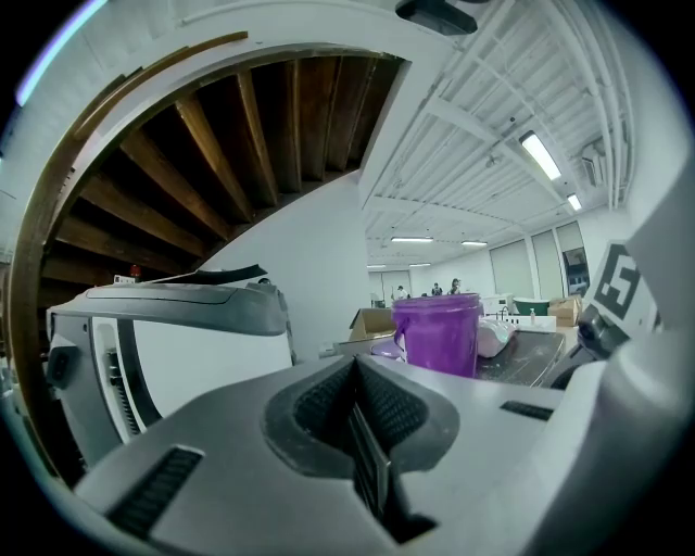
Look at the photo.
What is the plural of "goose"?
Geese
Is the point at (463, 243) in front of the point at (313, 257), as seen from the camera?
no
How far back from the lens is the purple bucket at (439, 332), in feet? Leave out the unit.
0.7
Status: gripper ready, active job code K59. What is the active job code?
The active job code is K59.
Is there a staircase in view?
Yes, a staircase is visible from below at the upper left.
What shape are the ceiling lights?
The ceiling lights are long, narrow rectangles.
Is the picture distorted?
Yes, it has strong fisheye distortion with dark corners.
